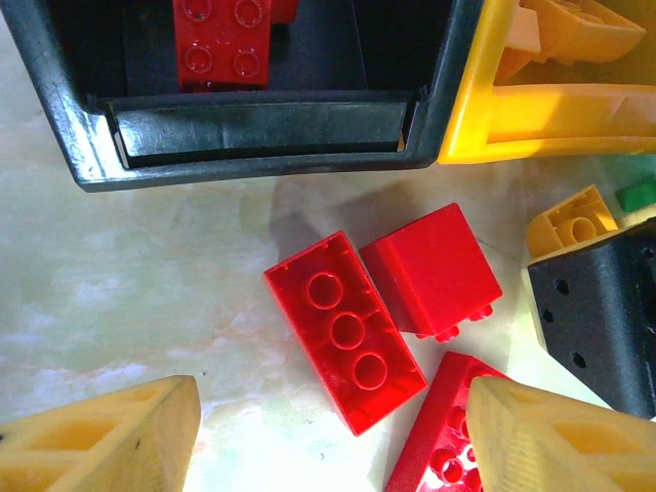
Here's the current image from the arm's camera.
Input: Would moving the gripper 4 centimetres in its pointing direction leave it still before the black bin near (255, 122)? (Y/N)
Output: Y
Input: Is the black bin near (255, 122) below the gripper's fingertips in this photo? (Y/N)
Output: N
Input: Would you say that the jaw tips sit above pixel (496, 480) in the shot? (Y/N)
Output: Y
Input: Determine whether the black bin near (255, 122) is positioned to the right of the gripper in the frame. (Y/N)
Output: N
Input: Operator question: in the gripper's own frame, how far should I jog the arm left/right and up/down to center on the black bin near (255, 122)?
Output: left: 2.5 centimetres and up: 4.5 centimetres
